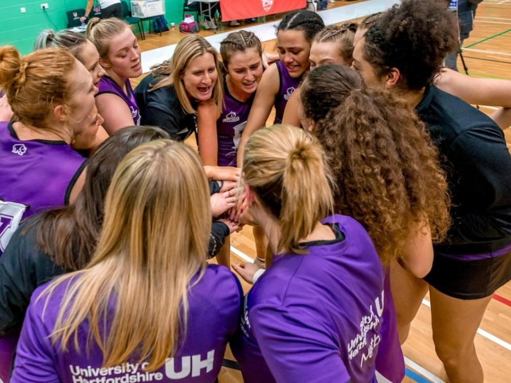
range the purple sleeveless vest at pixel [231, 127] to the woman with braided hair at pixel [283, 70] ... 33 centimetres
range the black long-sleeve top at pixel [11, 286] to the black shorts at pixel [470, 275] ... 129 centimetres
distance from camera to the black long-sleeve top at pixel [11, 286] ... 119 centimetres
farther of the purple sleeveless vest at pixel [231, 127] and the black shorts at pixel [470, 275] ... the purple sleeveless vest
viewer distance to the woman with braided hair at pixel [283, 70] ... 229 centimetres
